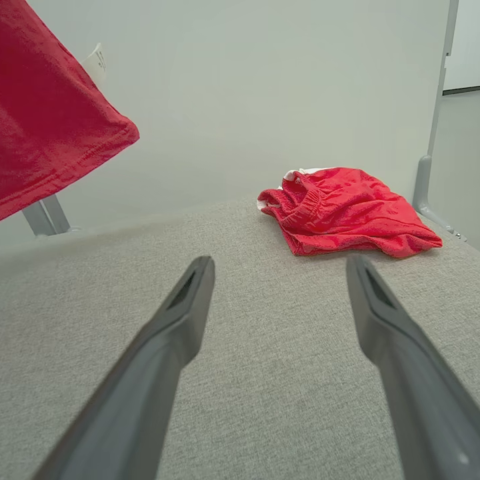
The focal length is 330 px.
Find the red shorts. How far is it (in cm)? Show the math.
Pixel: (349, 210)
Edges: (258, 209), (418, 214)
Size in the image = sqrt((418 - 258)**2 + (214 - 209)**2) = 160 px
Physical size ~ 17.9 cm
Depth = focal length * physical size / size in the image = 330 * 17.9 / 160 = 36.9 cm
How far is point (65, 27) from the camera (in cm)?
57.3
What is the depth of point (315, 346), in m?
0.24
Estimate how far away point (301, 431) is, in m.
0.19
